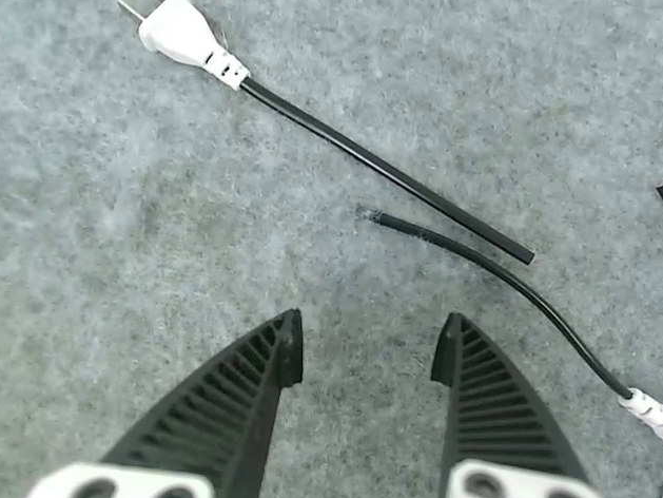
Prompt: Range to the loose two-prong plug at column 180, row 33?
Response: Roughly 6.9 inches

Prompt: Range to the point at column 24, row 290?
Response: Roughly 6.2 inches

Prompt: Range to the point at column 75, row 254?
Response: Roughly 6.4 inches

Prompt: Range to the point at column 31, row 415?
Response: Roughly 5.9 inches

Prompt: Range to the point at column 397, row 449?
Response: Roughly 6.5 inches

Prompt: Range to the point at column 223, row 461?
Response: Roughly 3.2 inches

